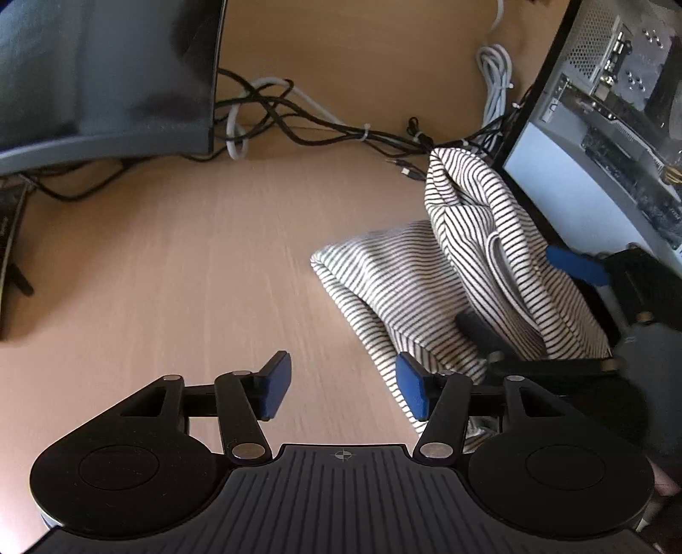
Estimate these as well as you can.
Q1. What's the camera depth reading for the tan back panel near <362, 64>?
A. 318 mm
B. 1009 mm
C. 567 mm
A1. A. 318 mm

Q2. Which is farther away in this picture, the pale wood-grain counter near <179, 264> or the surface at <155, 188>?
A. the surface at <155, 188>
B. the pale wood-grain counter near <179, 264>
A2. A. the surface at <155, 188>

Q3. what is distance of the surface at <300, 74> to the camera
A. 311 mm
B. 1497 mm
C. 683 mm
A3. A. 311 mm

